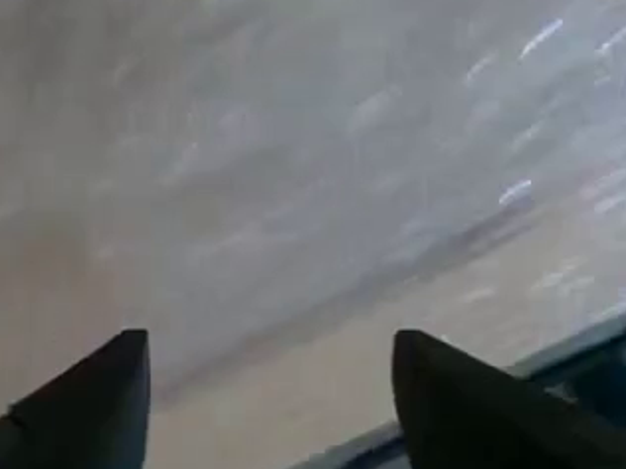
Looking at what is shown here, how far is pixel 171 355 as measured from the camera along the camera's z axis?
7.10 inches

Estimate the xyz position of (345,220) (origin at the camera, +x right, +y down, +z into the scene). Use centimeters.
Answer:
(0.8, -0.4, 17.4)

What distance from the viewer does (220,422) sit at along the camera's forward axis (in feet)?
0.657

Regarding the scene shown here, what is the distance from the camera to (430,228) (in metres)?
0.183

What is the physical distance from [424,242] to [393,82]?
0.049 metres

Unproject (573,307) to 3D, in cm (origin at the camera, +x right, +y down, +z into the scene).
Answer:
(8.2, 2.4, 21.7)

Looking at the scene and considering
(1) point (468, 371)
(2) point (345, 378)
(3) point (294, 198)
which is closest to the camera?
(1) point (468, 371)

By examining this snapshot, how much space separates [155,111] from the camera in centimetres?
14.2

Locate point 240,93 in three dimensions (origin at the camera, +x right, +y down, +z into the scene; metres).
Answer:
(-0.017, -0.032, 0.147)

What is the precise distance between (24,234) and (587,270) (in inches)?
6.50

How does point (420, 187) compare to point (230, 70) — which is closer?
point (230, 70)

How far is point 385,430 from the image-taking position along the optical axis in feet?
0.738

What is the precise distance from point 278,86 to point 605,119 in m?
0.090

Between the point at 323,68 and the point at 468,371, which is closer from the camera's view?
the point at 468,371

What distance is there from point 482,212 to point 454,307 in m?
0.033

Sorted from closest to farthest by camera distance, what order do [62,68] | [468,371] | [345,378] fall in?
[468,371] < [62,68] < [345,378]

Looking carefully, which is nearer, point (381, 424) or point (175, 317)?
point (175, 317)

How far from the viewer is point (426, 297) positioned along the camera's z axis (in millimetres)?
197

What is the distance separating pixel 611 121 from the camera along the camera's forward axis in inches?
7.16

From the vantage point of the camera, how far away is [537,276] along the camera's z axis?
20.5cm

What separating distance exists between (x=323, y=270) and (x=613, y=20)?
0.304 ft

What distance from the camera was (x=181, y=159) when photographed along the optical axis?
0.493 ft

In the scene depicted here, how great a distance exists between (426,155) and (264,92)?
4.7 cm
